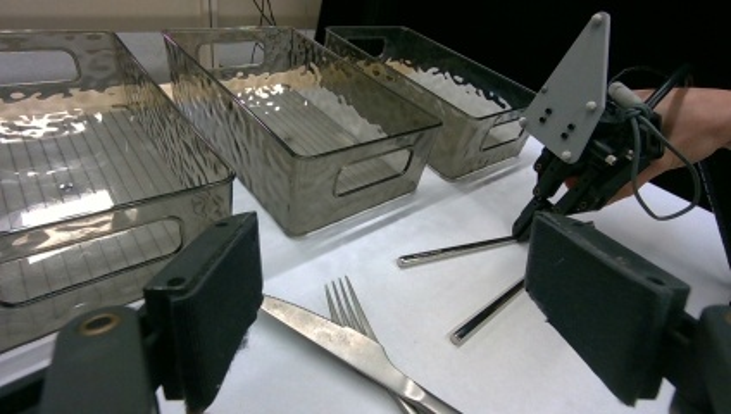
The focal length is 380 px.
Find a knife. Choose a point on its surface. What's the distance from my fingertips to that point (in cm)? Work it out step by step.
Where the fingertips would meet: pixel (397, 232), depth ≈ 11.4 cm
Knife: pixel (359, 351), depth ≈ 22.4 cm
Forward = object depth − fingertip depth = 22.4 − 11.4 = 11.0 cm
Right of the fingertips ≈ -1.3 cm
Down from the fingertips ≈ 7.8 cm
Total distance = √(forward² + right² + down²) = √(11.0² + (-1.3)² + 7.8²) = 13.5 cm
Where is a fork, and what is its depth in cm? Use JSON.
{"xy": [345, 314], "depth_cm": 25.1}
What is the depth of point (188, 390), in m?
0.07
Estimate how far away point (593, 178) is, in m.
0.28
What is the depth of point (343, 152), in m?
0.26
